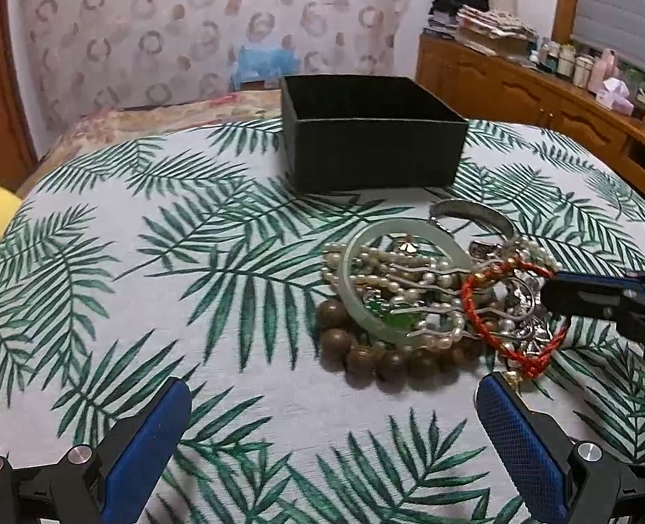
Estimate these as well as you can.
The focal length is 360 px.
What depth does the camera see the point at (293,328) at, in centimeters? 17 cm
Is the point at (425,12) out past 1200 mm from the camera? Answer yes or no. yes
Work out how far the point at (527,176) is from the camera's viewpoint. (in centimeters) 30 cm
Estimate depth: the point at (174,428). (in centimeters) 9 cm
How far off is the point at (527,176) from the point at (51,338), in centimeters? 40 cm
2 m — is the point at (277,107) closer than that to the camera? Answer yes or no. yes
